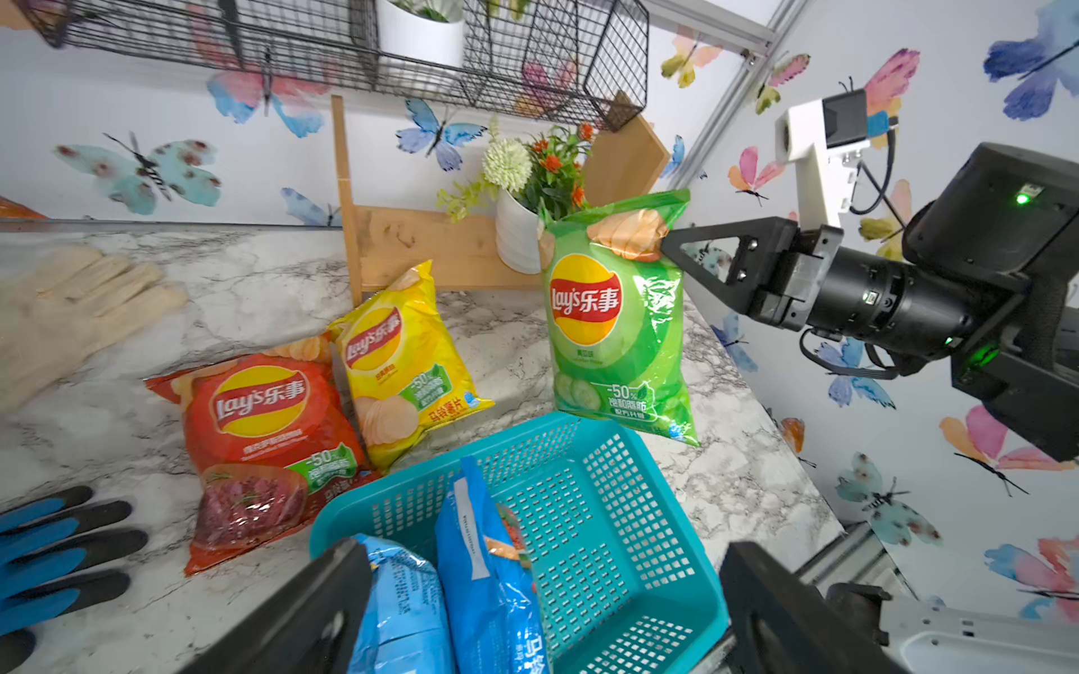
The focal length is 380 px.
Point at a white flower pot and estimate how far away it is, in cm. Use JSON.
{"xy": [515, 221], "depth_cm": 51.3}
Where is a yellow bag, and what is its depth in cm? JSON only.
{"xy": [410, 382], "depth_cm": 40.9}
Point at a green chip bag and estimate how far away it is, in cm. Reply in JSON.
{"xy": [612, 286], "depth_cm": 29.4}
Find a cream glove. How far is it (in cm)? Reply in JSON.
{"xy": [118, 300], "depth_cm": 43.8}
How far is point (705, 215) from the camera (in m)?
0.88
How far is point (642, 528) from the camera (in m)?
0.47
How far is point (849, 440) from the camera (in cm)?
68.8
